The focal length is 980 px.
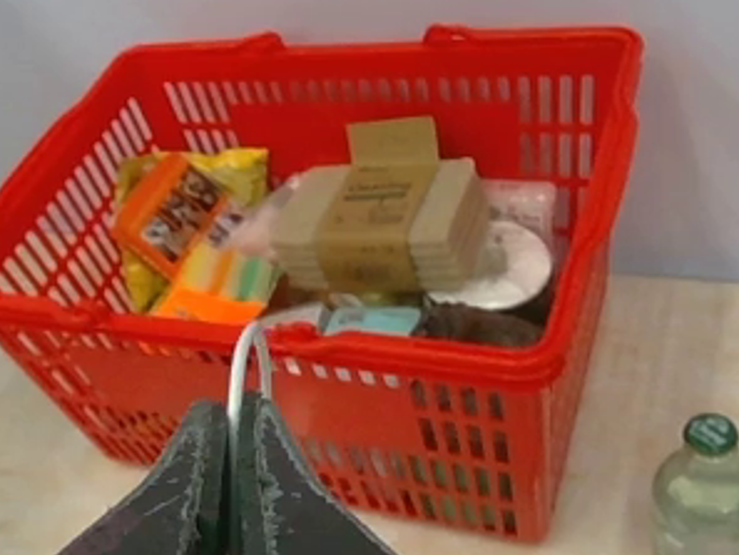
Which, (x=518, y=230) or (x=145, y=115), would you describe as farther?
(x=145, y=115)

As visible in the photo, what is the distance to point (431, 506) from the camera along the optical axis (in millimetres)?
698

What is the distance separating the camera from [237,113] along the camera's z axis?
85.5cm

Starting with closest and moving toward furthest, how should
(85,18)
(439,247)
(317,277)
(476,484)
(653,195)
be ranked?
1. (476,484)
2. (439,247)
3. (317,277)
4. (653,195)
5. (85,18)

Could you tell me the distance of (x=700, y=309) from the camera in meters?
0.82

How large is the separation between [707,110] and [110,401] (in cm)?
49.6

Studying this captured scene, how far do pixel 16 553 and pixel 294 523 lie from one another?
0.77 metres

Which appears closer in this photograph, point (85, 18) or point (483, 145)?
point (483, 145)

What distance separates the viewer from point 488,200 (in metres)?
0.79

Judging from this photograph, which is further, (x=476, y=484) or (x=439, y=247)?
(x=439, y=247)

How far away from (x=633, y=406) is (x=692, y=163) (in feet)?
0.64

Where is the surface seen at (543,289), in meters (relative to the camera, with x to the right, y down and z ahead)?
(0.127, 0.009, 0.741)

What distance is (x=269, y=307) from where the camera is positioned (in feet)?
2.54

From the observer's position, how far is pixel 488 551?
70.4 cm

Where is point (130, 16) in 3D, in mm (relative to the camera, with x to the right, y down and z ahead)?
(-215, -234, 858)

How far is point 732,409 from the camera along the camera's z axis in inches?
29.51

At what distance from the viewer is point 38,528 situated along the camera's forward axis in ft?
2.61

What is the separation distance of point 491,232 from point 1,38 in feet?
1.71

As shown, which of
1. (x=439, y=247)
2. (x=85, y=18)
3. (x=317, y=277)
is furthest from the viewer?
(x=85, y=18)

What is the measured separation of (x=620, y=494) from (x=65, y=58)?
0.63 meters

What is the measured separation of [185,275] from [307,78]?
191 mm

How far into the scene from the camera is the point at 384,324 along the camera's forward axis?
733 mm

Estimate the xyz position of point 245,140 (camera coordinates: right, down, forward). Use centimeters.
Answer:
(-11.3, -12.3, 87.3)
